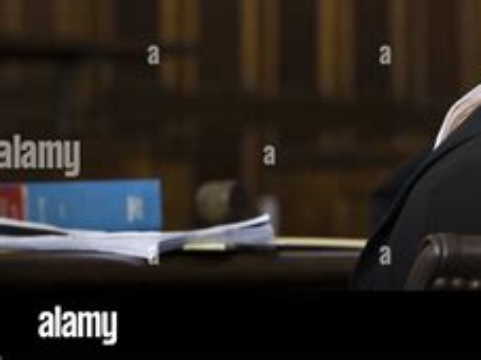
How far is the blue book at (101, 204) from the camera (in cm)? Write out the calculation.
Opposite edges: (23, 207), (162, 203)
Physical span ≈ 10.2 cm
Span in pixels = √((162 − 23)² + (207 − 203)²) = 139 px
Focal length ≈ 4090 px
Distance = focal length × physical span / span in pixels = 4090 × 10.2 / 139 = 300.1 cm
